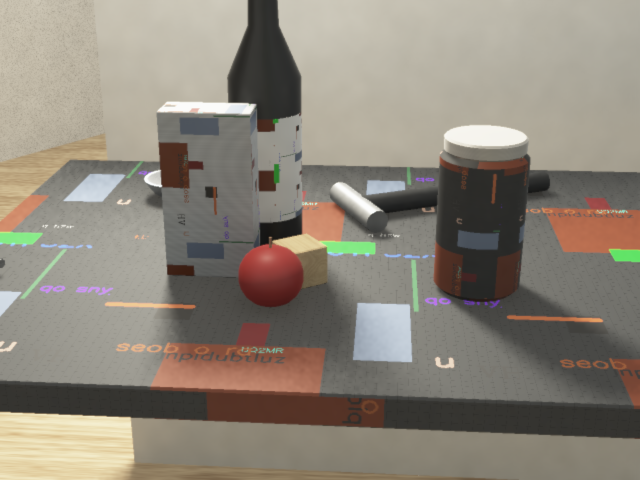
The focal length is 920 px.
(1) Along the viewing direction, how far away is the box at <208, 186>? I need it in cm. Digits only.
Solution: 88.9
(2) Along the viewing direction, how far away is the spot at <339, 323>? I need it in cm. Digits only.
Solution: 83.0
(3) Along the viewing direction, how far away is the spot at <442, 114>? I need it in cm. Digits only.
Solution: 145.3
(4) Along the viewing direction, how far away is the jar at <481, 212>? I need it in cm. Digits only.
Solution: 83.2
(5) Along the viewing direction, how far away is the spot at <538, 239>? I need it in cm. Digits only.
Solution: 102.1
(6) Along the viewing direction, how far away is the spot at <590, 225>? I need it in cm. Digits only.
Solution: 106.2
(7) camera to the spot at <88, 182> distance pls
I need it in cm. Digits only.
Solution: 120.9
